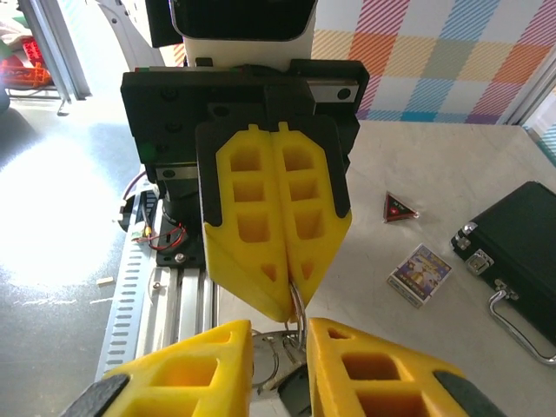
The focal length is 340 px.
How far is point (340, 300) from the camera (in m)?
0.479
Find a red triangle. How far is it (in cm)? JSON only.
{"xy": [396, 210], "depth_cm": 58.5}
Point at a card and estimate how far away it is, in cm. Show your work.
Location: (418, 277)
Opposite edges: (404, 262), (436, 289)
Size in the image = √((436 − 404)² + (289 − 262)²) = 42 px
Actual size ≈ 5.7 cm
Depth = focal length × actual size / size in the image = 340 × 5.7 / 42 = 46.1 cm
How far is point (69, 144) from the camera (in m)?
0.611
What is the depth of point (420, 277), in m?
0.491
